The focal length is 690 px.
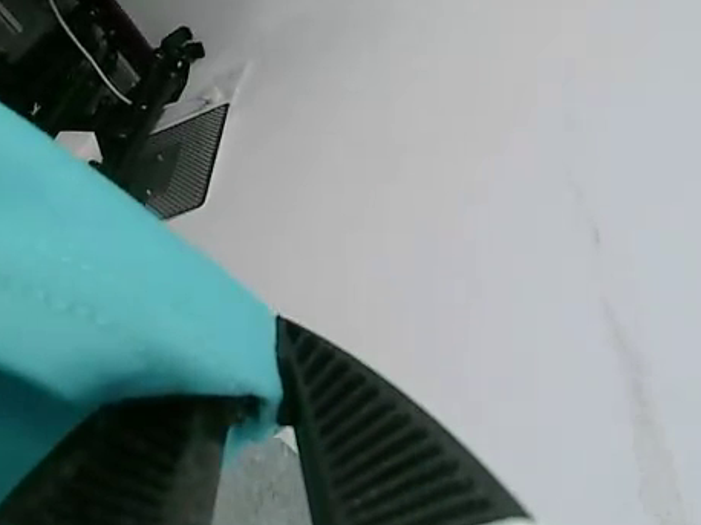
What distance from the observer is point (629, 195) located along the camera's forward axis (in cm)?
52.6

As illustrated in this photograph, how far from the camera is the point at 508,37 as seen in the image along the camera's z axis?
704 mm

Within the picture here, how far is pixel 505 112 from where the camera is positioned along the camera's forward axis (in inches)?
25.38

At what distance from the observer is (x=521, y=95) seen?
2.125ft

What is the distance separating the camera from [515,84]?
0.661 metres
